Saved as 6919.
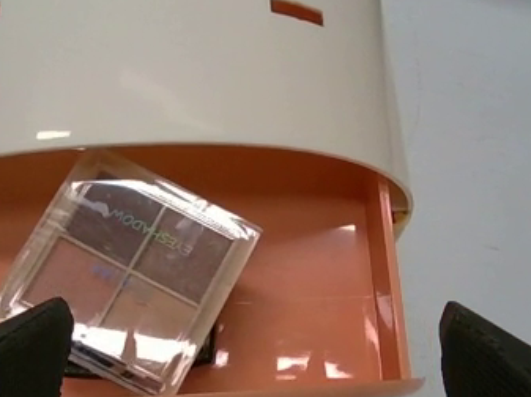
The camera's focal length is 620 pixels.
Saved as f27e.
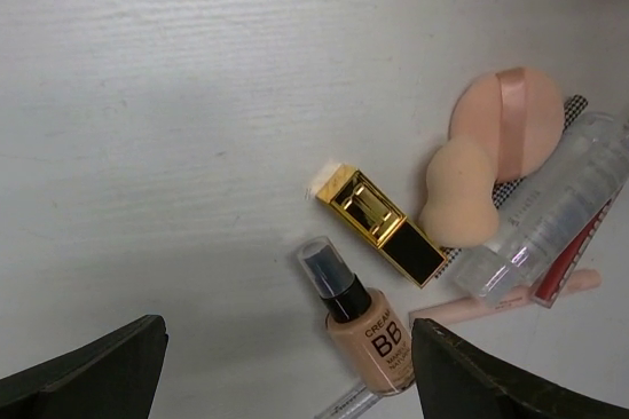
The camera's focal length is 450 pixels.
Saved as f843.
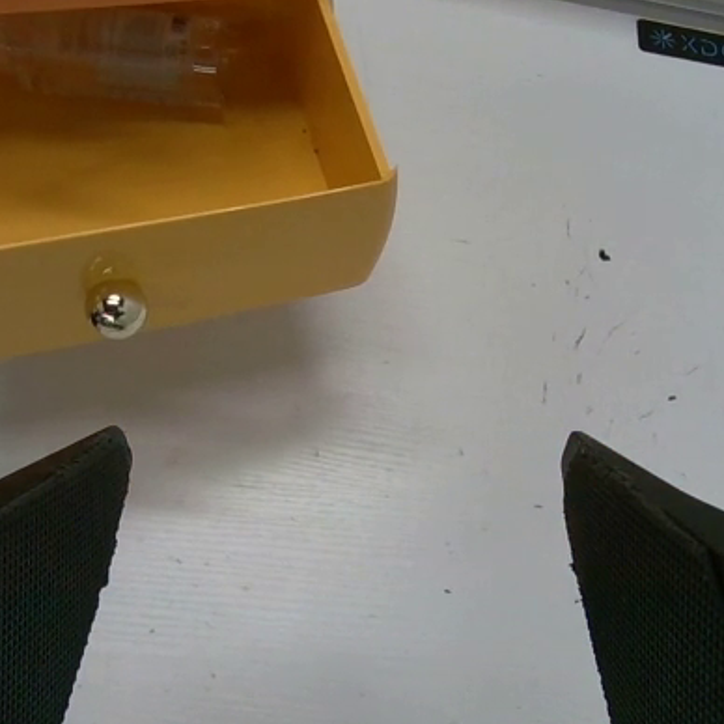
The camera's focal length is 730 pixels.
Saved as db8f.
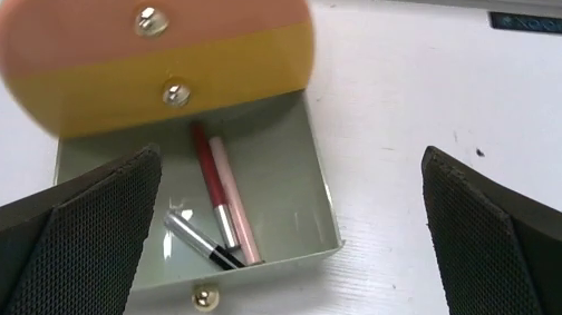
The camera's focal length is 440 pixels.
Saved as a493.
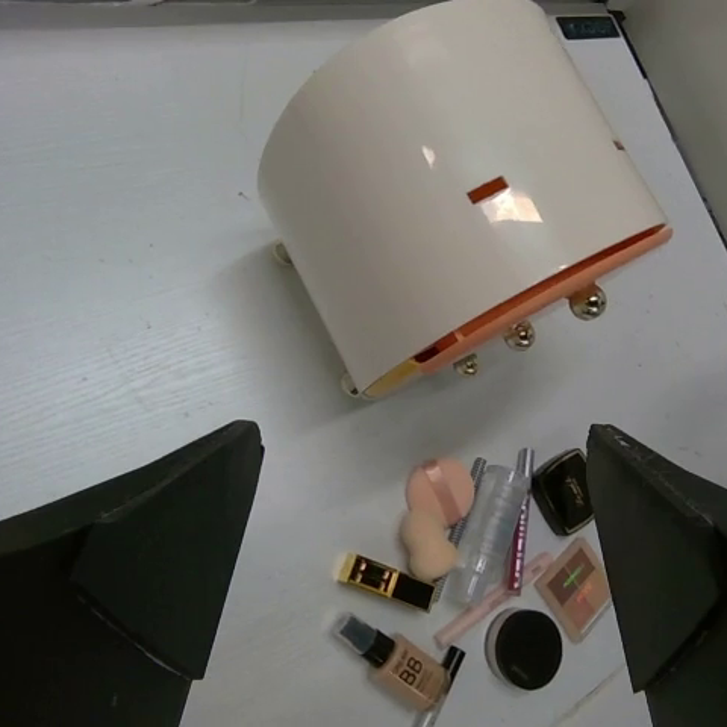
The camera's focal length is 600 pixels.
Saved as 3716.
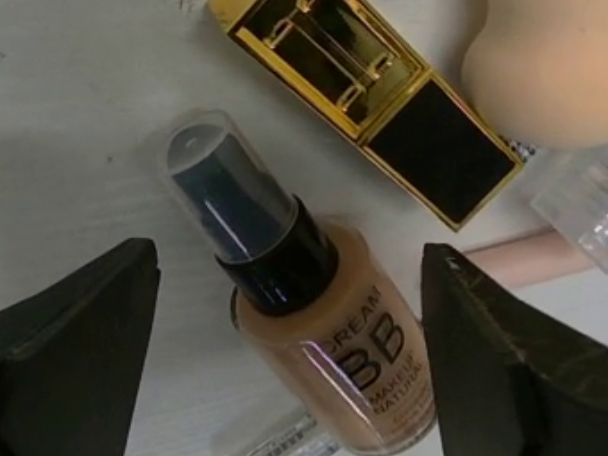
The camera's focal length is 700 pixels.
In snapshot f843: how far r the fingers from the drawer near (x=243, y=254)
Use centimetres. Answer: 15 centimeters
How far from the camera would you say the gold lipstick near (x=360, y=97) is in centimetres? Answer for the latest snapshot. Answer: 14 centimeters
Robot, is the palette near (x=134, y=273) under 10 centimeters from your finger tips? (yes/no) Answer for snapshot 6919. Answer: yes
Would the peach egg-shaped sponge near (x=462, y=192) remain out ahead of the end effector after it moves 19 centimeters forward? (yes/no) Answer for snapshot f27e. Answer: no
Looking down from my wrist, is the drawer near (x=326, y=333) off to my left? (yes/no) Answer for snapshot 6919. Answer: no
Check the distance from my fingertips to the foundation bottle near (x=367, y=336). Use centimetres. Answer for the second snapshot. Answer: 9 centimeters
